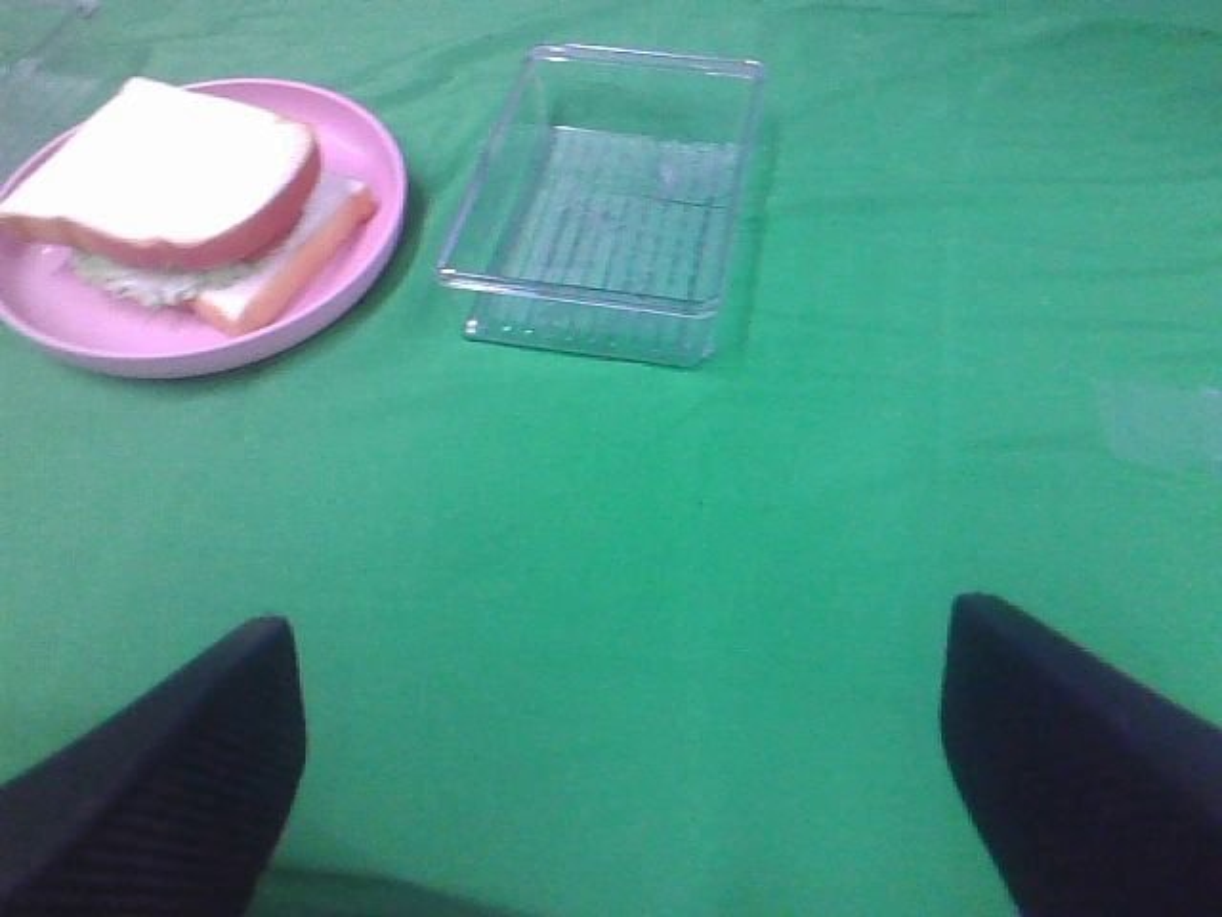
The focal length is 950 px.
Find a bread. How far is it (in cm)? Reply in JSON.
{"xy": [180, 180], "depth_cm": 46.0}
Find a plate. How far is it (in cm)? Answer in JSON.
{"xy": [90, 329], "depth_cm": 45.8}
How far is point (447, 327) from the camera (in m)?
0.471
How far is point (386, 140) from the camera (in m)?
0.510
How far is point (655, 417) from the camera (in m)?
0.437
